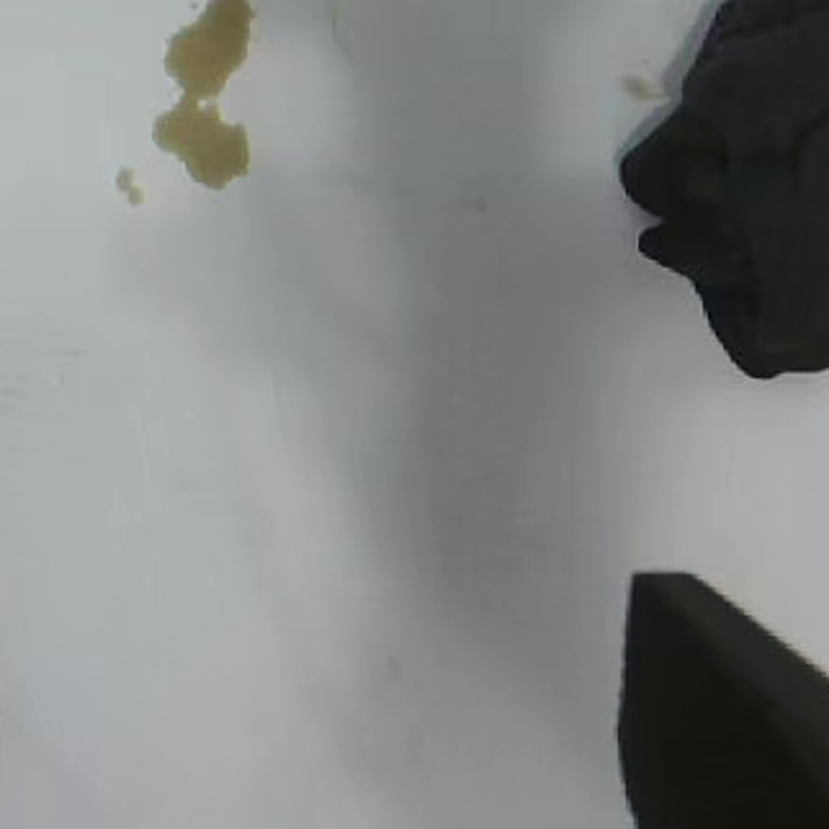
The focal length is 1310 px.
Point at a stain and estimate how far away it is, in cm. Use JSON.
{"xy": [209, 47], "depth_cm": 41.1}
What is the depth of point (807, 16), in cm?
27.5
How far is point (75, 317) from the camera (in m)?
0.449
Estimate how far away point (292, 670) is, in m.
0.406
